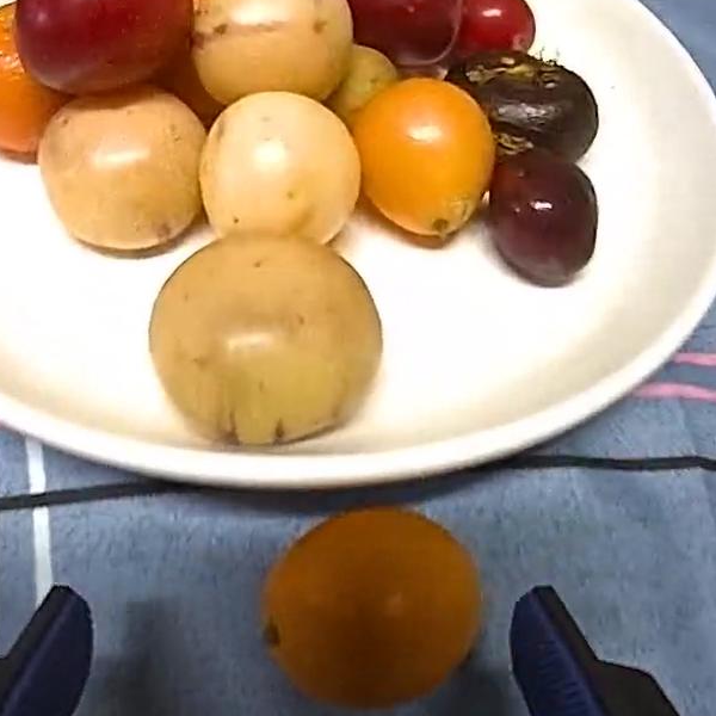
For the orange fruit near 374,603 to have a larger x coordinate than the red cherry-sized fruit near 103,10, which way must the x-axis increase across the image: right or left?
right

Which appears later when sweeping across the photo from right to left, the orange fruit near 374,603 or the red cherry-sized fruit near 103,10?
the red cherry-sized fruit

